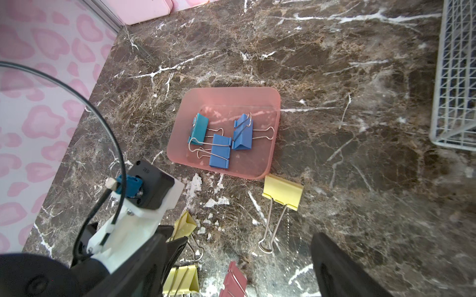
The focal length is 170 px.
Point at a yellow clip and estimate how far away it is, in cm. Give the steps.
Pixel: (281, 191)
Edges: (266, 253), (285, 179)
Span in pixels = √((285 - 266)² + (253 - 179)²) = 76 px
Physical span ≈ 9.9 cm
Distance from the camera = focal length × physical span / span in pixels = 170 × 9.9 / 76 = 22.1 cm
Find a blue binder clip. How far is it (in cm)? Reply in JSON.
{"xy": [243, 137], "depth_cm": 26.8}
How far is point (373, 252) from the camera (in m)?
0.189
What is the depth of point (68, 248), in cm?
37.3
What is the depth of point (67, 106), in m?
0.515
